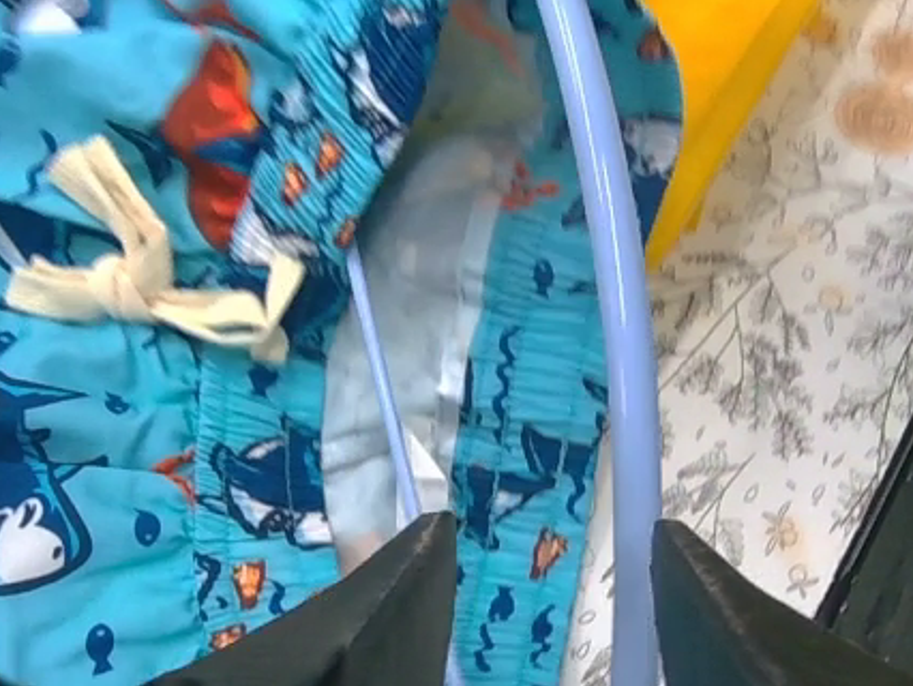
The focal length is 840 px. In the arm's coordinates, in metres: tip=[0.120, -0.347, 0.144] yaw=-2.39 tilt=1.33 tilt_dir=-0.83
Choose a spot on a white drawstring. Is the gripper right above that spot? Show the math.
White drawstring: at (127, 288)
Going straight down, the gripper lands at: (531, 652)
Error right in the image ≈ -0.126 m
Error up in the image ≈ 0.100 m
Image right, in the arm's axes = (cos(yaw), sin(yaw)) = (cos(-2.39), sin(-2.39)) = (-0.731, -0.683)
Image up, in the arm's axes = (-sin(yaw), cos(yaw)) = (0.683, -0.731)
Move = error right × image right + error up × image up = -0.126 × (-0.731, -0.683) + 0.100 × (0.683, -0.731) = (0.160, 0.013) m
Target = tip + move = (0.120, -0.347) + (0.160, 0.013) = (0.280, -0.334) m
Length of the move = √(0.160² + 0.013²) = 0.161 m
Lined up (within 0.02 m)? 0.161 ≥ 0.02, so no
